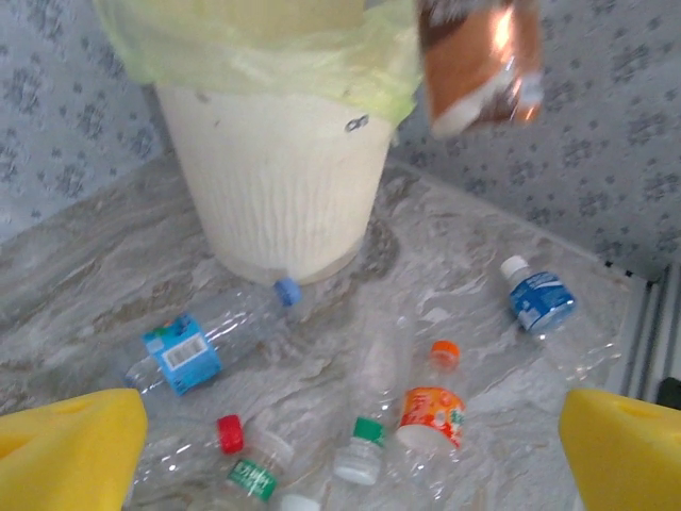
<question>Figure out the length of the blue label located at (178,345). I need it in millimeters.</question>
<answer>Roughly 64 millimetres.</answer>
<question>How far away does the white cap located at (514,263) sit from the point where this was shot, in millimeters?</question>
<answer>Roughly 524 millimetres.</answer>
